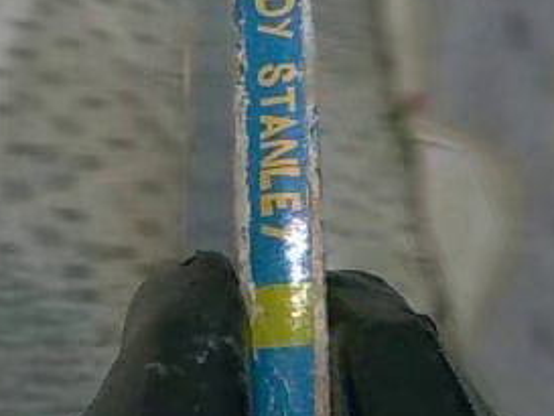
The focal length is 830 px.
The spot at <252, 78> or the spot at <364, 372>, which one's closer? Reply in plain English.
For the spot at <364, 372> versus the spot at <252, 78>, closer to the camera is the spot at <364, 372>.
The spot at <530, 13> or the spot at <145, 250>, farther from camera? Reply in plain English.
Given the spot at <530, 13> and the spot at <145, 250>, the farther one from the lens is the spot at <530, 13>.
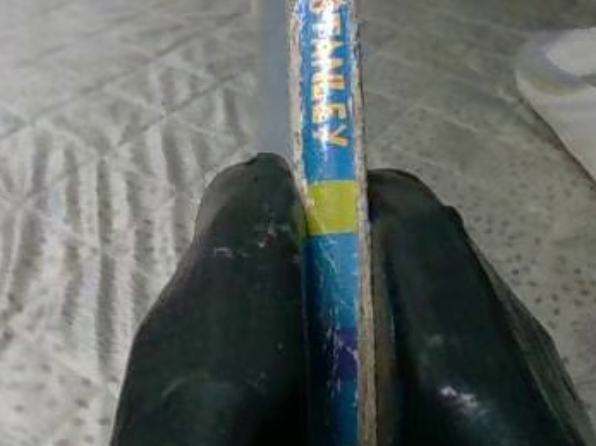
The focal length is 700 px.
The spot at <304, 122> or the spot at <170, 191>, which one's closer? Reply in plain English.
For the spot at <170, 191> versus the spot at <304, 122>, closer to the camera is the spot at <304, 122>.
The spot at <387, 261> or the spot at <389, 150>, farther from camera? Reply in plain English.
Given the spot at <387, 261> and the spot at <389, 150>, the farther one from the lens is the spot at <389, 150>.
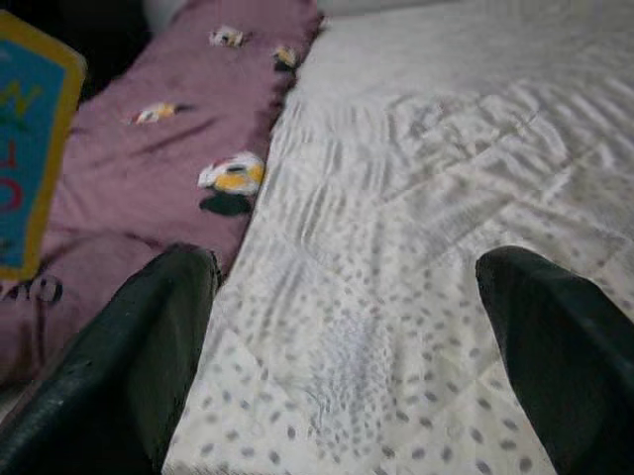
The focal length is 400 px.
The spot at <271, 322> or the spot at <472, 110>, which one's closer? Reply in plain English.
For the spot at <472, 110> versus the spot at <271, 322>, closer to the camera is the spot at <271, 322>.
The spot at <258, 295> or the spot at <243, 374>, farther from camera? Reply in plain English.
Given the spot at <258, 295> and the spot at <243, 374>, the farther one from the lens is the spot at <258, 295>.
